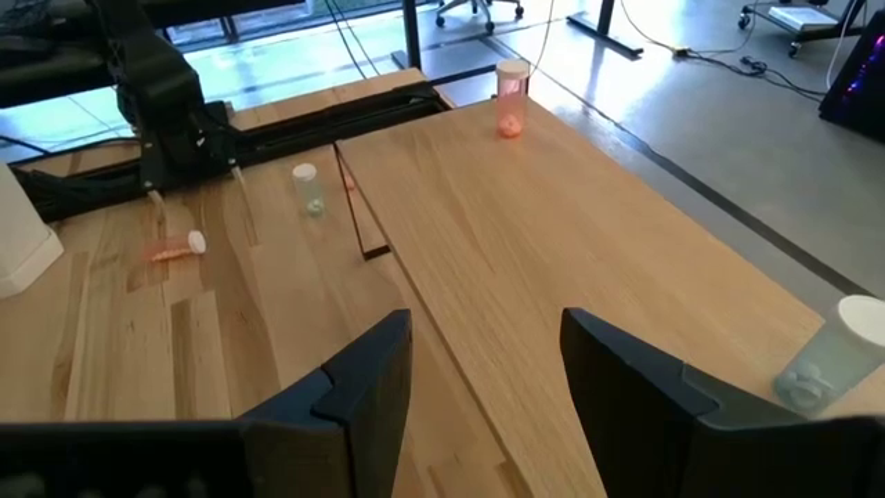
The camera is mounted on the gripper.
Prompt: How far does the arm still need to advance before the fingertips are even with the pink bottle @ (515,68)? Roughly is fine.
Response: Around 12 in forward.

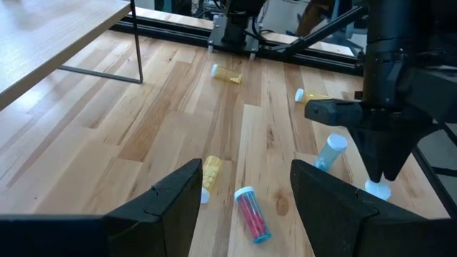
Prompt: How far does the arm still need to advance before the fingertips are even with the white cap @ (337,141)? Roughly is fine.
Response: Around 8 in forward.

